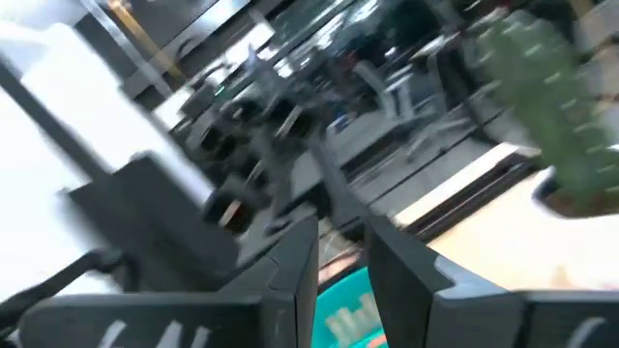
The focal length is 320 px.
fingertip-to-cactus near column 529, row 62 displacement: 19 cm to the right; 5 cm up; 21 cm forward
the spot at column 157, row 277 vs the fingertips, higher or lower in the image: lower
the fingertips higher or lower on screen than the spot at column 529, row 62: lower
